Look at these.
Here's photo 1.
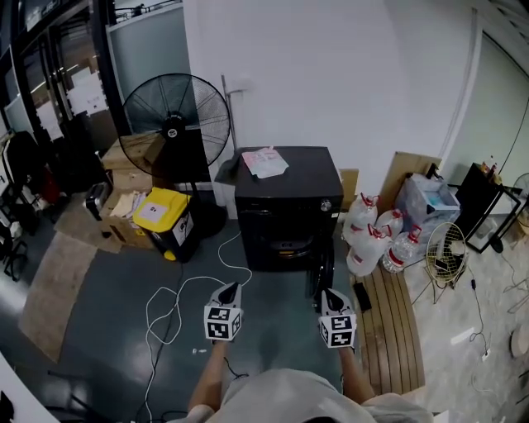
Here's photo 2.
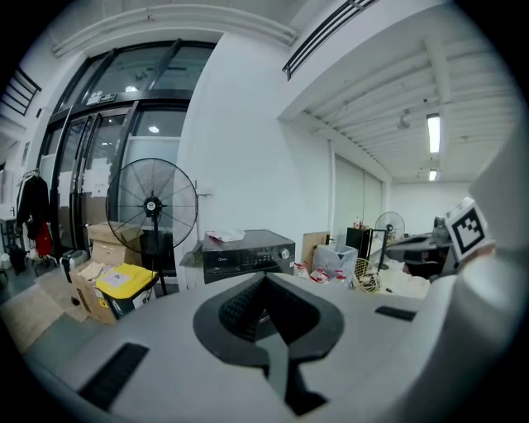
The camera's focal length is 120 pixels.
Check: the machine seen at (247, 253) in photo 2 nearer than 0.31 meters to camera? no
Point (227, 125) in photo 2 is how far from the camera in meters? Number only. 1.32
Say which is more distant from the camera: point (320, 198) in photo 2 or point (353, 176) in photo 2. point (353, 176) in photo 2
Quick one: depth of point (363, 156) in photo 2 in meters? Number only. 2.60
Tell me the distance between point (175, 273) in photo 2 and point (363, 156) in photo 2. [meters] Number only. 4.62
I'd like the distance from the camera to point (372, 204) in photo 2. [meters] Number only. 3.30
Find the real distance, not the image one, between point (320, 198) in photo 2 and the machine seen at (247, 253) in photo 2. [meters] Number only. 1.73
